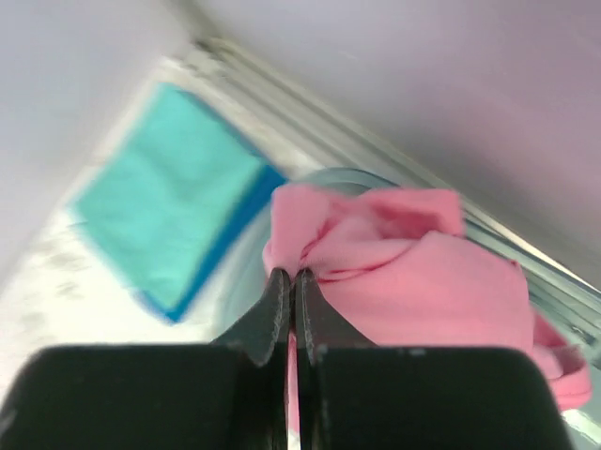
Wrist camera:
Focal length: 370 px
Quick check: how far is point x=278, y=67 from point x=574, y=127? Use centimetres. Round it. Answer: The 3D distance between point x=278, y=67 and point x=574, y=127 comes to 37 centimetres.
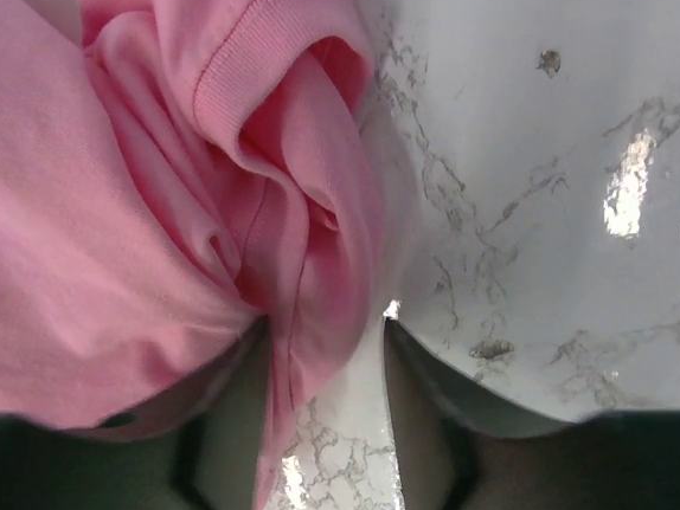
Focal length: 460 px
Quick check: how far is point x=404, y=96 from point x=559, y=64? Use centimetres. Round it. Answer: The 3D distance between point x=404, y=96 and point x=559, y=64 comes to 4 centimetres.
